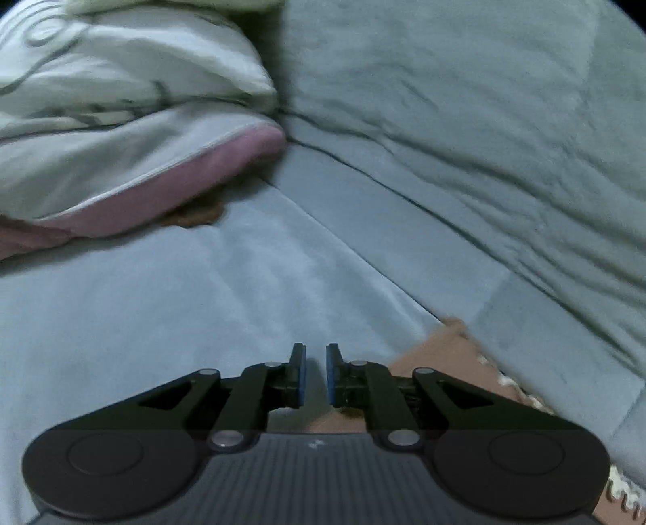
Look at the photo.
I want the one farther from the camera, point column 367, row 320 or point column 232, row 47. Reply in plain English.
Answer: Ranking point column 367, row 320 and point column 232, row 47 by depth, the farther comes out as point column 232, row 47.
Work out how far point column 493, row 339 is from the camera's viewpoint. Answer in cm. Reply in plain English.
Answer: From the lens, point column 493, row 339 is about 16.9 cm away.
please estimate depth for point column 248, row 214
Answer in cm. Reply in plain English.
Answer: Point column 248, row 214 is at a depth of 25.5 cm.
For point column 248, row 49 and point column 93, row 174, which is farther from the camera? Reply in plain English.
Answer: In terms of distance to the camera, between point column 248, row 49 and point column 93, row 174 the larger belongs to point column 248, row 49.
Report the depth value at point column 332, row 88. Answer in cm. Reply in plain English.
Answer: Looking through the camera, point column 332, row 88 is about 23.8 cm away.
